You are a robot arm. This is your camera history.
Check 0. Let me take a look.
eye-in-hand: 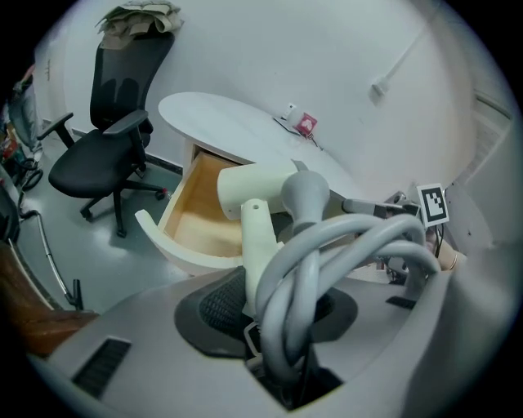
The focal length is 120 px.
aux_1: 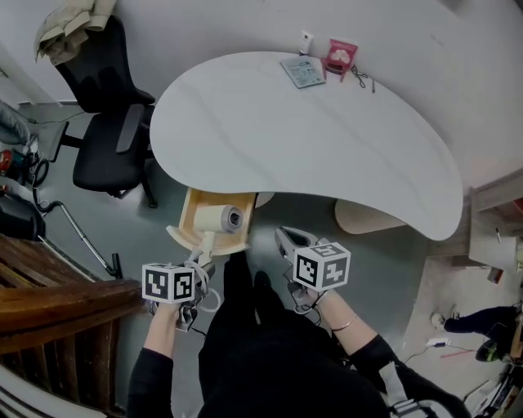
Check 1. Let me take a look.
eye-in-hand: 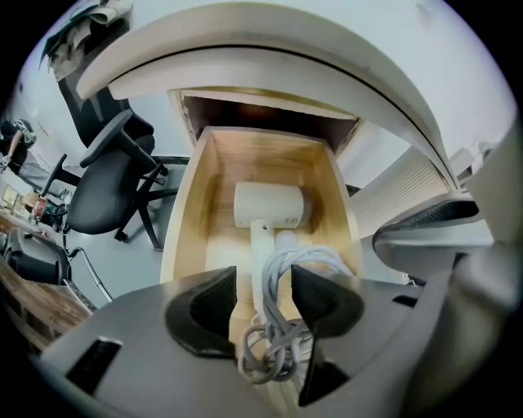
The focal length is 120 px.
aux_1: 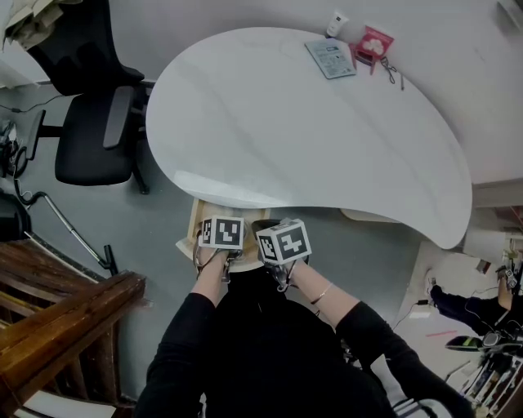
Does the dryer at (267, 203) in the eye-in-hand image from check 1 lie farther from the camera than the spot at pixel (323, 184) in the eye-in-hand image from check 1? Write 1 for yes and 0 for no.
0

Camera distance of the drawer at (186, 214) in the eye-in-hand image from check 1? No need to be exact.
Roughly 5 inches

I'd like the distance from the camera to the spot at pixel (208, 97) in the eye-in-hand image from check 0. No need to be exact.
Roughly 14 inches

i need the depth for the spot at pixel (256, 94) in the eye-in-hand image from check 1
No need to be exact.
Roughly 3 inches

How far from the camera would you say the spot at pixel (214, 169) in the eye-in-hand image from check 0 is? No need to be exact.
Roughly 16 inches

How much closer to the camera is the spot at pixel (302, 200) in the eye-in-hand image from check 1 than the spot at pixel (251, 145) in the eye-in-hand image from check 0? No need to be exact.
3 inches

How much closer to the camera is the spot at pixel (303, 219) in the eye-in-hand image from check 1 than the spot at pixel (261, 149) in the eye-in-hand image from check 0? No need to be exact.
3 inches

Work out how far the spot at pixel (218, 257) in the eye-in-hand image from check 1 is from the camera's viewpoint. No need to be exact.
Roughly 8 inches

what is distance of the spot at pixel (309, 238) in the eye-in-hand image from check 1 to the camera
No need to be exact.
Roughly 8 inches

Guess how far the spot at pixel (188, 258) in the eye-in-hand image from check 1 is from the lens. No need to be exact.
Roughly 5 inches

